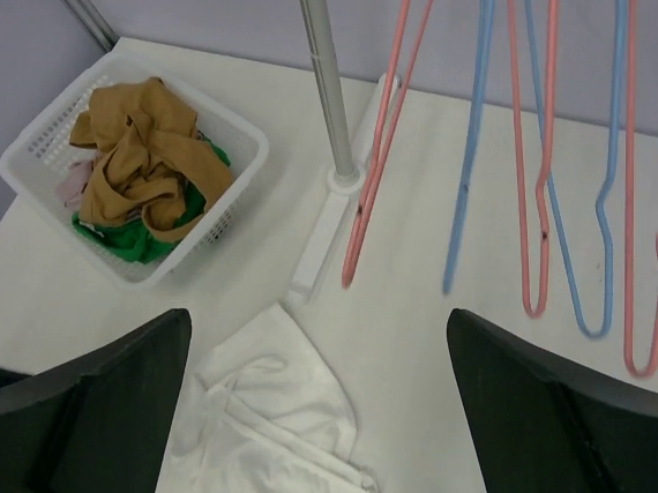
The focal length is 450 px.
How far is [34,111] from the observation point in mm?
787

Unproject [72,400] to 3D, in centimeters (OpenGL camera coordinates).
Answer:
(-4.6, -2.7, -7.8)

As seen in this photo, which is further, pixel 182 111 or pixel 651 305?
pixel 182 111

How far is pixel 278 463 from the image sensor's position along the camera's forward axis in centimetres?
51.9

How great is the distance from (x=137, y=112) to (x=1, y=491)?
0.61 m

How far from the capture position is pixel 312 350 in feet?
1.85

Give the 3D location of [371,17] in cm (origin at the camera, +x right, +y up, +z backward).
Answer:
(5.6, 30.2, -60.5)

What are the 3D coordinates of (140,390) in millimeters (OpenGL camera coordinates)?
(-45, -35, -107)

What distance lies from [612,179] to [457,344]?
21.93 inches

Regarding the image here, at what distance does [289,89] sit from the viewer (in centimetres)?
74.0

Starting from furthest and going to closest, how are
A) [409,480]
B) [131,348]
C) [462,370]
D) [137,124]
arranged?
[137,124]
[409,480]
[462,370]
[131,348]

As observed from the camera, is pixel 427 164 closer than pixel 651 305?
No

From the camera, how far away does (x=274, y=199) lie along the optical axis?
0.66 m

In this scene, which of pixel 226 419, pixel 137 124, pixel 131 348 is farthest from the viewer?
pixel 137 124

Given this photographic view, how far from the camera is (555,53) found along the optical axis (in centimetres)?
53.2

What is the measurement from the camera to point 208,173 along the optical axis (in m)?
0.59

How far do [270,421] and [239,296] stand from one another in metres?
0.17

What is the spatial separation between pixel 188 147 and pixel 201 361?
0.920ft

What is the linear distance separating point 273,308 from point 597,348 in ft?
1.28

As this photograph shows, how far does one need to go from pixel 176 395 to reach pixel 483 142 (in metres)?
0.60

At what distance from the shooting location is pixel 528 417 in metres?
0.09

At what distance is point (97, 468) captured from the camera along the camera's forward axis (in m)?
0.09
